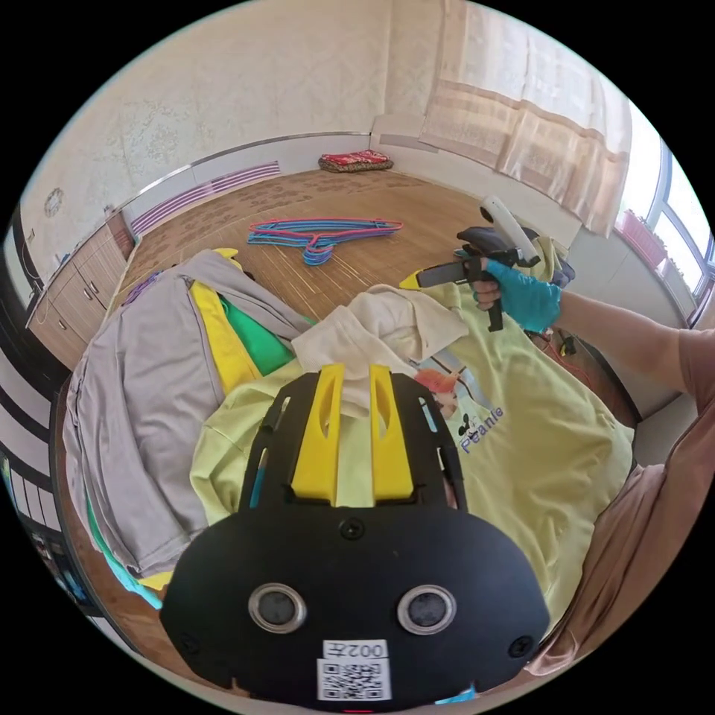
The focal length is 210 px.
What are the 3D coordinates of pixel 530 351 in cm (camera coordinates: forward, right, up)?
(31.8, 31.5, 2.2)

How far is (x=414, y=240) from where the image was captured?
556 mm

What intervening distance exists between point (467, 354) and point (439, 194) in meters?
1.181

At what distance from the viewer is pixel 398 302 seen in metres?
0.288

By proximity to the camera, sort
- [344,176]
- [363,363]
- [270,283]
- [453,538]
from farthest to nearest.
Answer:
[344,176] > [270,283] > [363,363] > [453,538]

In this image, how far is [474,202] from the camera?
3.067ft

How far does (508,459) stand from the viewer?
239mm

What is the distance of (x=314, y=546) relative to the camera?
4.1 centimetres

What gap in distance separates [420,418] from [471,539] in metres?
0.052

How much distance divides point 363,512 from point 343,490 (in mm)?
167

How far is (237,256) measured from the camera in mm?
495

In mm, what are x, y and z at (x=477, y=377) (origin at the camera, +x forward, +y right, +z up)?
(300, 182, -23)

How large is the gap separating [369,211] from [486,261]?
2.134 ft

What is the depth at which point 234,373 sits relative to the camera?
25.0 cm

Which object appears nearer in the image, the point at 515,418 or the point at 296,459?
the point at 296,459

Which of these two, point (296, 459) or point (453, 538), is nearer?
point (453, 538)

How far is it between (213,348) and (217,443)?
0.146m

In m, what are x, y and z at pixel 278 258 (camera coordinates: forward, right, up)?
(0.476, -0.212, 0.267)

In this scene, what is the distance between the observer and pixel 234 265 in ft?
1.098

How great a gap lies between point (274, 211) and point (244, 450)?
0.917 m

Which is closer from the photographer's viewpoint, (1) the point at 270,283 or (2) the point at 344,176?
(1) the point at 270,283

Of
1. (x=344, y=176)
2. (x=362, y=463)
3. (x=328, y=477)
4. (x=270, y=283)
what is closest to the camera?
(x=328, y=477)

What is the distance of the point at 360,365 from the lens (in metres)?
0.246
